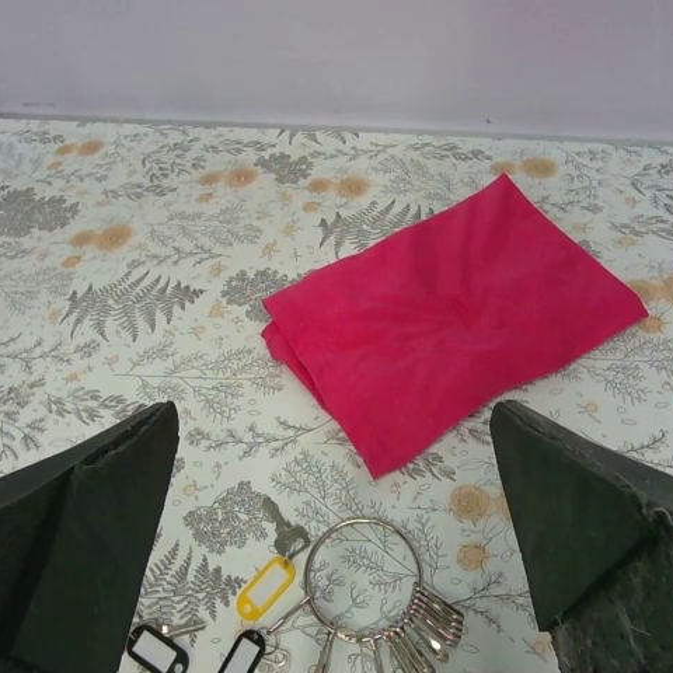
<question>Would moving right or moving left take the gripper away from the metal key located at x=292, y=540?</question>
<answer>right</answer>
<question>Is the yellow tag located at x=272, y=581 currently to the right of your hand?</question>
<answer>no</answer>
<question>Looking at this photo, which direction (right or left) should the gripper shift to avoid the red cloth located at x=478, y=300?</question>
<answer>left</answer>
